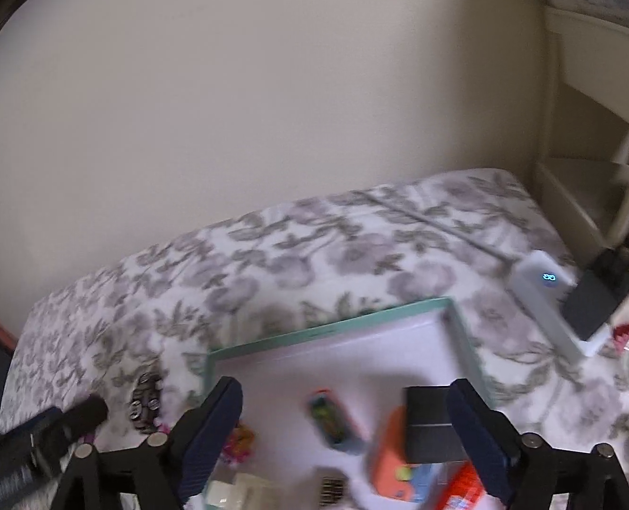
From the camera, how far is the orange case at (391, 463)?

The depth is 0.150 m.

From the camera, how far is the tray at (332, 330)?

The depth is 0.236 m.

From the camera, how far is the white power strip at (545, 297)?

The depth is 0.190 m.

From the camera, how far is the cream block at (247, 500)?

The depth is 0.148 m.

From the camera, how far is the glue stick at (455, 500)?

The depth is 0.118 m.

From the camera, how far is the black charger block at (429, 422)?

The depth is 0.142 m.

